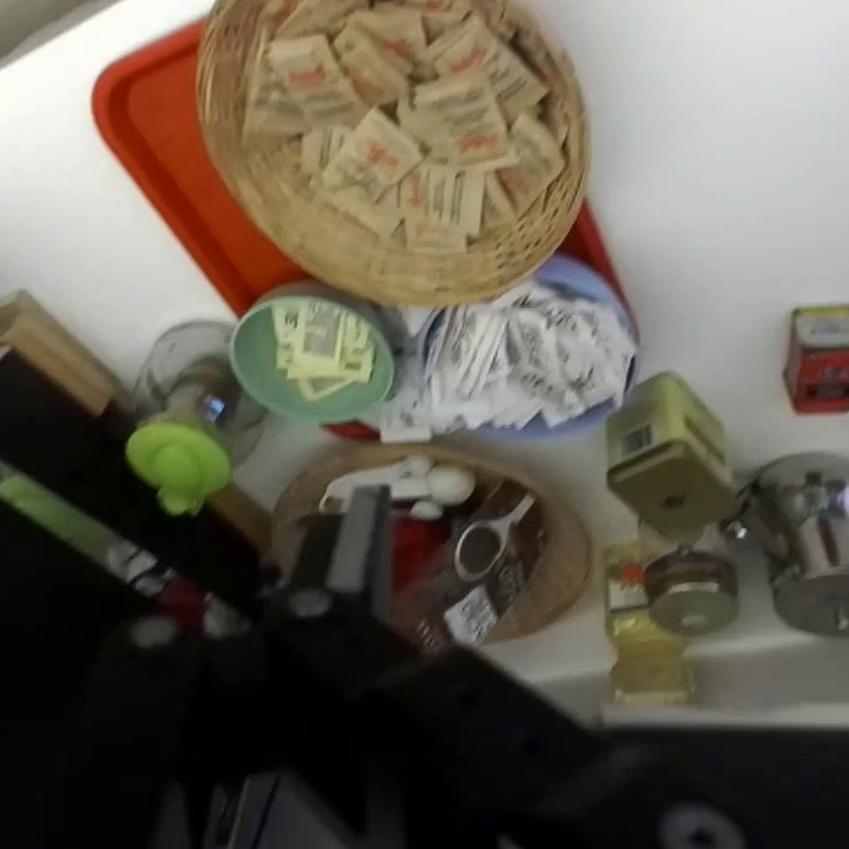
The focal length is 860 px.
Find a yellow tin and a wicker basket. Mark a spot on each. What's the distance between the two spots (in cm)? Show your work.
Yellow tin: at (672, 461), depth ≈ 62.8 cm
Wicker basket: at (400, 254), depth ≈ 58.5 cm
Gap across the image ≈ 24.1 cm
Depth gap = 62.8 - 58.5 = 4.3 cm
Total distance = √(gap across the image² + depth gap²) = √(24.1² + 4.3²) = 24.5 cm
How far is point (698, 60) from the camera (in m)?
0.52
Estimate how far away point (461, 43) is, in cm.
48.2
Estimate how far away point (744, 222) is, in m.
0.59
